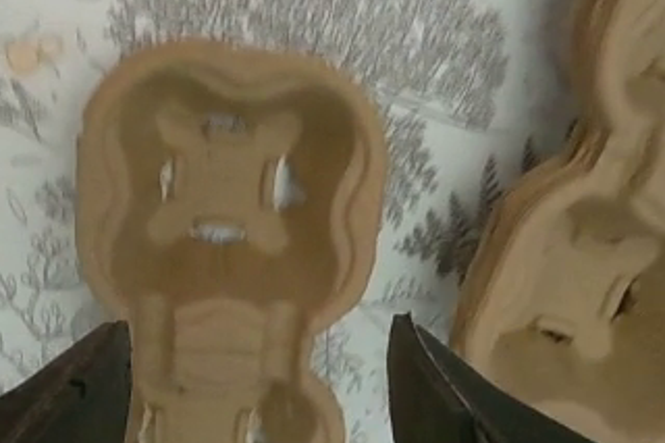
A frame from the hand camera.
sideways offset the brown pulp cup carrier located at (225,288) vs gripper 0.014m left.
